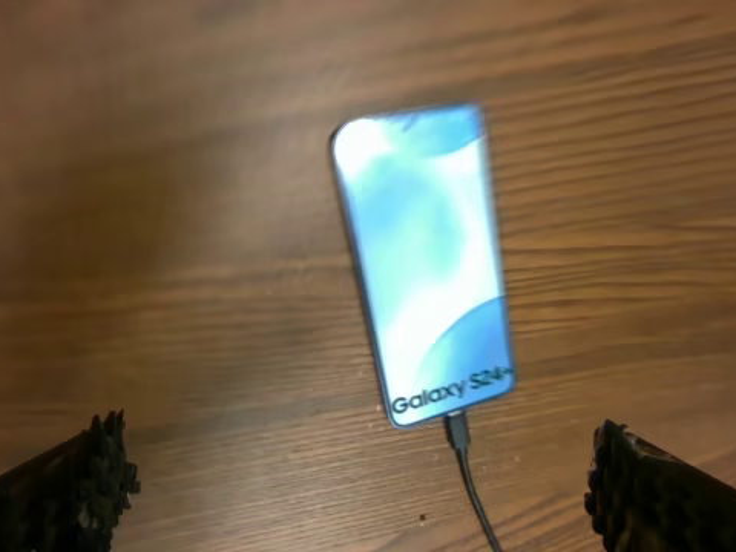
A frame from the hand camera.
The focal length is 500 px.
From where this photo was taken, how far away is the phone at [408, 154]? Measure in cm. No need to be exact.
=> Looking through the camera, the phone is about 24 cm away.
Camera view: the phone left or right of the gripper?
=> To line up with the phone, the gripper must shift right.
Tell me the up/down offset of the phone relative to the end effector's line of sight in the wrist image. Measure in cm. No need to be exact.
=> To line the gripper up with the phone in its own frame, it must move 2 cm up.
